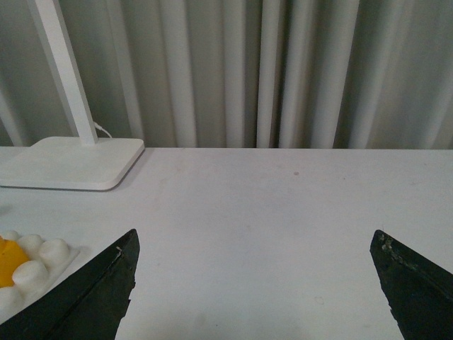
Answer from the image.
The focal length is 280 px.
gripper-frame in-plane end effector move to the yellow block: left by 21.6 centimeters; down by 13.6 centimeters
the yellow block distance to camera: 27.1 centimeters
